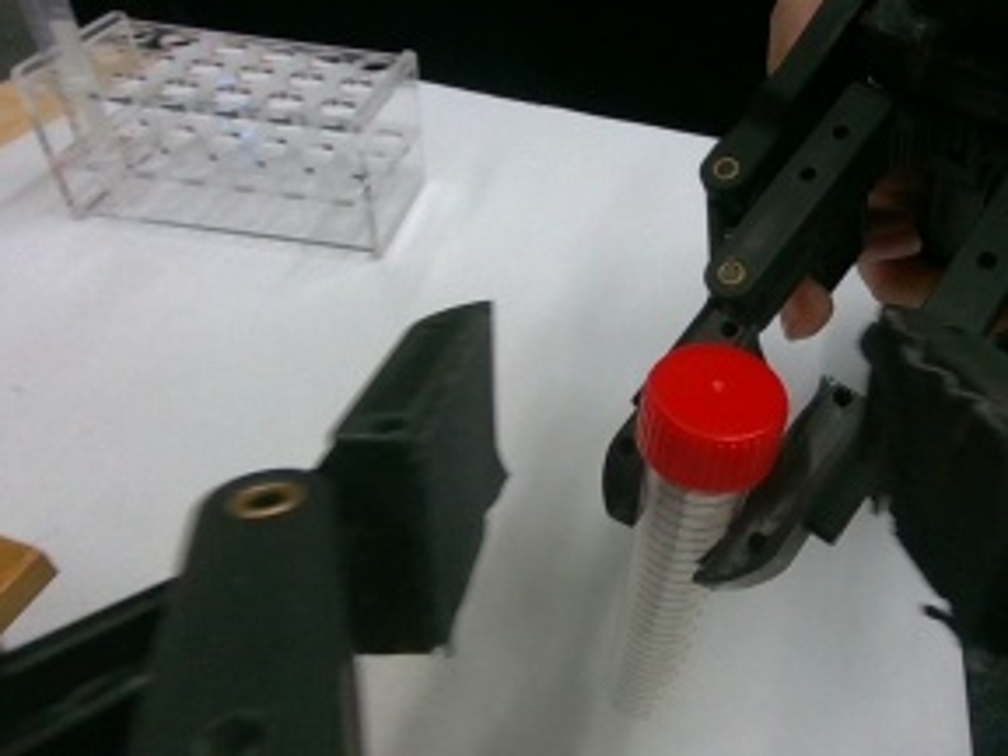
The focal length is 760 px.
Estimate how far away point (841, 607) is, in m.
0.253
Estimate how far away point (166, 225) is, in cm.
37.3
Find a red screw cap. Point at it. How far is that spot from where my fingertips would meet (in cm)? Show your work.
Where the fingertips would meet: at (677, 387), depth ≈ 11.4 cm
Red screw cap: at (712, 404), depth ≈ 10.8 cm
Forward = object depth − fingertip depth = 10.8 − 11.4 = -0.6 cm
Right of the fingertips ≈ 0.5 cm
Down from the fingertips ≈ 0.2 cm
Distance = √(forward² + right² + down²) = √((-0.6)² + 0.5² + 0.2²) = 0.8 cm
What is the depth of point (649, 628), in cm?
14.9
